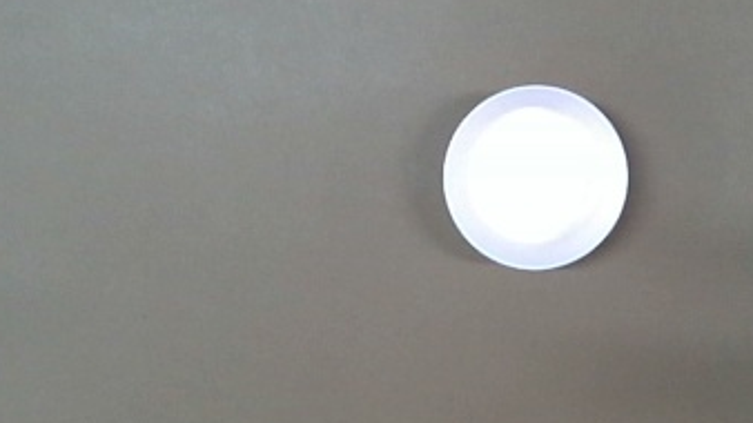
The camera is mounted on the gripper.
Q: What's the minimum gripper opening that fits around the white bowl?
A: approx. 0.126 m
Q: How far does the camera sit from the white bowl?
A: approx. 0.599 m
